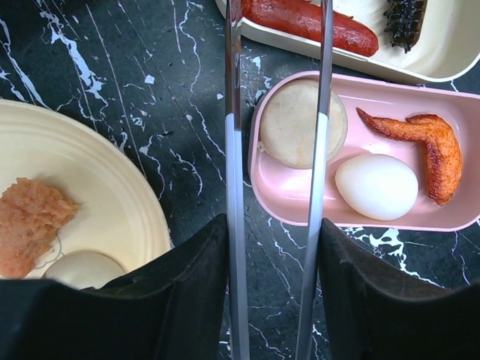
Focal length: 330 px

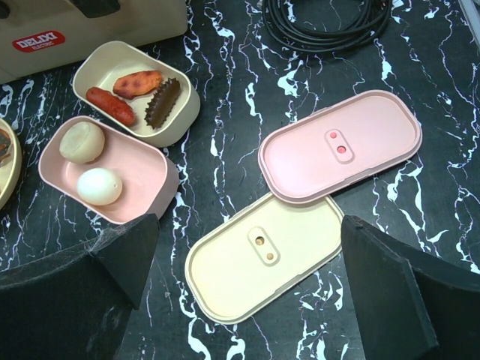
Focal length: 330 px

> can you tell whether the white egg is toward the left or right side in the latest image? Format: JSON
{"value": "left"}
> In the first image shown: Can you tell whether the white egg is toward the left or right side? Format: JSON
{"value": "right"}
